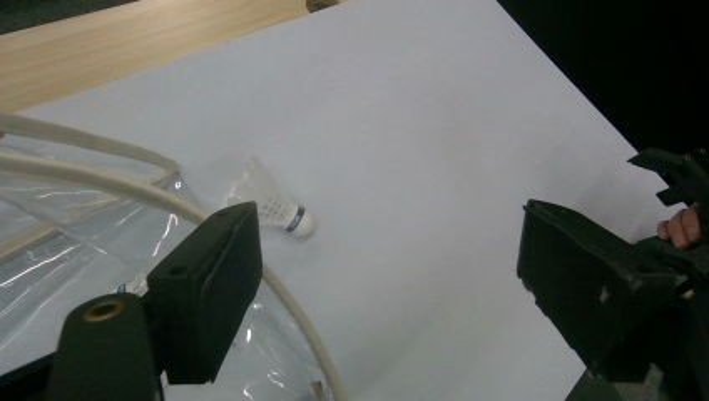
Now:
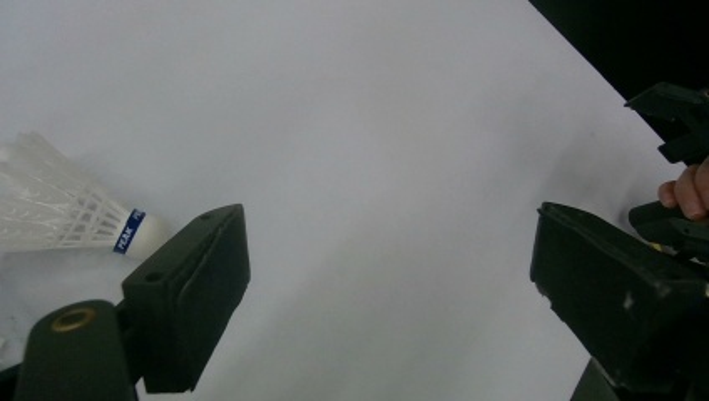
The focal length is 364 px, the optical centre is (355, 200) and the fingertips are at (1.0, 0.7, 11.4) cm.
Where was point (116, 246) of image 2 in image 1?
[289, 226]
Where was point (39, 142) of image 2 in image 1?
[256, 161]
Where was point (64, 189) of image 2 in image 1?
[263, 189]
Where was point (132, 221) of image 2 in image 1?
[300, 211]
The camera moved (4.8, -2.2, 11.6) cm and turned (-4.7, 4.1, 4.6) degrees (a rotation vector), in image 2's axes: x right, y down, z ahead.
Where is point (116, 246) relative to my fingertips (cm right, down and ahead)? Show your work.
Same point in image 1: (289, 226)
Lens distortion: small
Corrected for the turn = (289, 226) rotated by (4.7, -4.1, -4.6) degrees = (263, 203)
Shift in x = 263 − 116 = 147 px
Pixels from centre = 263 − 355 = -92 px
Depth = (focal length × move right − pixels from centre × move ahead) / shift = (364 × 4.8 − (-92) × 11.6) / 147 = (1747.2 − (-1067.2)) / 147 = 2814.4 / 147 = 19.1 cm
Right of the camera = (x − centre x) × depth / focal length = (116 − 355) × 19.1 / 364 = -12.5 cm
Down from the camera = (y − centre y) × depth / focal length = (246 − 200) × 19.1 / 364 = 2.4 cm
Offset = (right, down, depth) − fingertips = (-12.5, 2.4, 19.1) − (1.0, 0.7, 11.4) = (-13.5, 1.7, 7.7) cm
Between the fingers? no
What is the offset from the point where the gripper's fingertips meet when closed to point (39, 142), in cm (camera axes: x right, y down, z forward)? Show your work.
Same point in image 1: (256, 161)
Lens distortion: small
Corrected for the turn = (256, 161) rotated by (4.7, -4.1, -4.6) degrees = (222, 139)
Shift in x = 222 − 39 = 183 px
Pixels from centre = 222 − 355 = -133 px
Depth = (focal length × move right − pixels from centre × move ahead) / shift = (364 × 4.8 − (-133) × 11.6) / 183 = (1747.2 − (-1542.8)) / 183 = 3290 / 183 = 18.0 cm
Right of the camera ≈ -15.8 cm
Down from the camera ≈ -2.9 cm
Offset = (right, down, depth) − fingertips = (-15.8, -2.9, 18.0) − (1.0, 0.7, 11.4) = (-16.8, -3.6, 6.6) cm
Between the fingers? no
